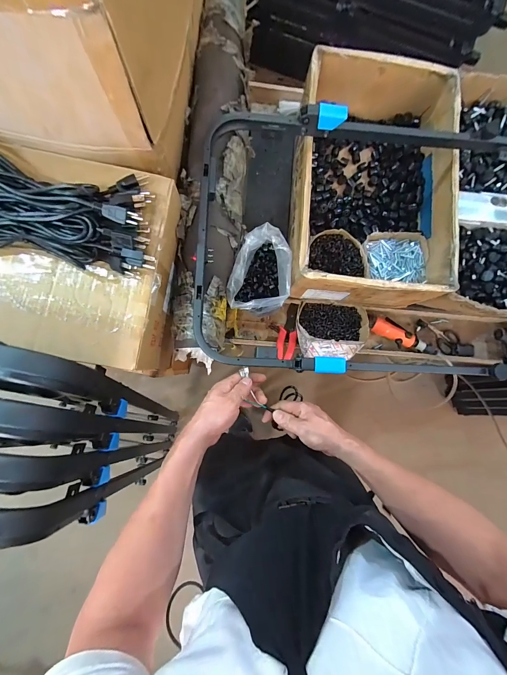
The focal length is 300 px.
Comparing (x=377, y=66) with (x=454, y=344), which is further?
(x=454, y=344)

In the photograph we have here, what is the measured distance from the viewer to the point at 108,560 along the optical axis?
0.36 meters

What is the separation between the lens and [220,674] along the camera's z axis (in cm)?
21.2

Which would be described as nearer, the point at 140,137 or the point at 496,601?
the point at 496,601

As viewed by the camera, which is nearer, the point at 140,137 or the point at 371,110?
the point at 140,137

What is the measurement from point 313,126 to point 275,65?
59.00 inches

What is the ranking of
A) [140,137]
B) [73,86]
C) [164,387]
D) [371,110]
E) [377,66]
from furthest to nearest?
[164,387] > [371,110] > [377,66] > [140,137] > [73,86]

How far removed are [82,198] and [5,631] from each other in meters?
1.91

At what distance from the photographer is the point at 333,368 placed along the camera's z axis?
1.677ft

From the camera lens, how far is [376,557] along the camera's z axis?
1.010 ft

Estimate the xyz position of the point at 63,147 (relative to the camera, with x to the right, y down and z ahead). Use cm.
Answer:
(-31.0, -31.0, 48.2)

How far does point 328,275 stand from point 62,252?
476mm

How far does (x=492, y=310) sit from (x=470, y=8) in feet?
4.00

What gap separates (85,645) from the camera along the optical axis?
1.000 ft

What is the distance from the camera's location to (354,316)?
766 mm

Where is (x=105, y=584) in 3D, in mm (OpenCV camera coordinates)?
(-170, 285, 342)

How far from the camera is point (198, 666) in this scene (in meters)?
0.22

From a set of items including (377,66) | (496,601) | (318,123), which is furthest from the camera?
(377,66)

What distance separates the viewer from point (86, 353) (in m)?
0.48

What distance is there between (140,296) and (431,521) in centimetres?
53.9

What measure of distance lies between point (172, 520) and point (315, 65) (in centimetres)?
90.0

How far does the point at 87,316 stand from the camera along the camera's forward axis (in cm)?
48.5

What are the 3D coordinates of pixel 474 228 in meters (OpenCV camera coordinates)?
(0.586, -0.289, 0.785)
